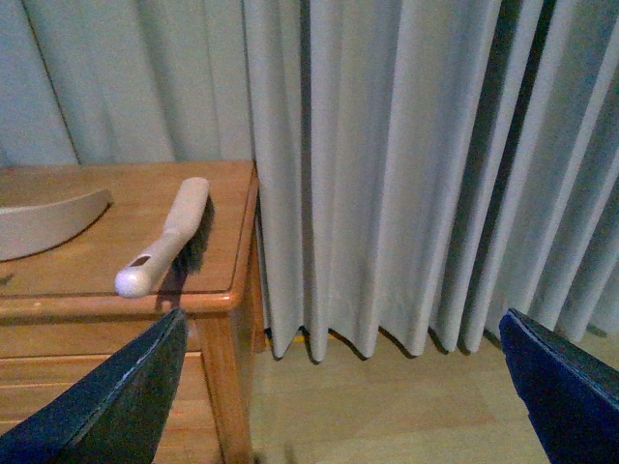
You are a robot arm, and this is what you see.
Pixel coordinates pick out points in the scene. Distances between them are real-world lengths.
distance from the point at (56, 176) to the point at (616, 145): 1.059 meters
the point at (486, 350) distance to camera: 1.004 meters
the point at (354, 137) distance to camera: 0.742 meters
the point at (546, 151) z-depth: 0.773 meters
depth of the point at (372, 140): 0.738 meters
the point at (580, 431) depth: 0.075 meters
